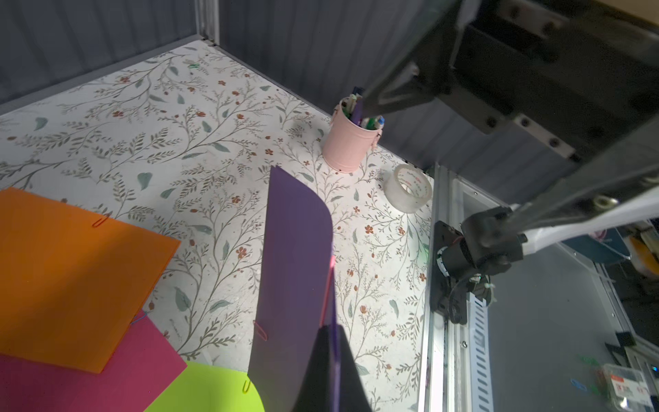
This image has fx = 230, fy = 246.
Prompt: How far from the camera would you say the spot at pixel [212, 260] is in metres?
Response: 0.329 m.

Prompt: Now determine: the spot at pixel [329, 189] or the spot at pixel [515, 259], which is farther from the camera?
Response: The spot at pixel [329, 189].

Prompt: How far off is the spot at pixel [252, 89] from whoever took this picture in metres?
Response: 0.559 m.

